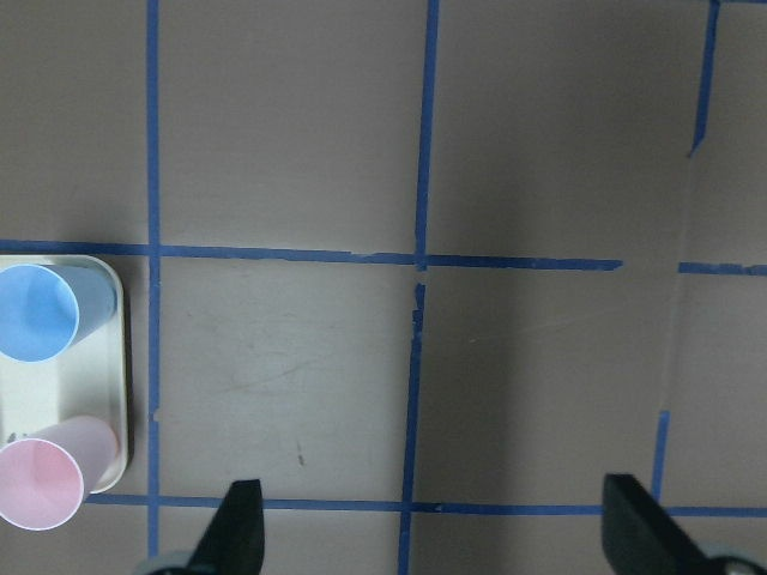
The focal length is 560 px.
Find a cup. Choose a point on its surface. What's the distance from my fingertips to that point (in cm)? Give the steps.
Where the fingertips would meet: pixel (430, 488), depth ≈ 16.0 cm
Cup: pixel (52, 467), depth ≈ 47.3 cm
Forward = object depth - fingertip depth = 47.3 - 16.0 = 31.3 cm
Right of the fingertips ≈ -29.8 cm
Down from the fingertips ≈ 9.5 cm
Distance = sqrt(forward^2 + right^2 + down^2) = sqrt(31.3^2 + (-29.8)^2 + 9.5^2) = 44.2 cm
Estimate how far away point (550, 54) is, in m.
0.483
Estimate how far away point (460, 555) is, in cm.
54.6
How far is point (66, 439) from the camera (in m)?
0.454
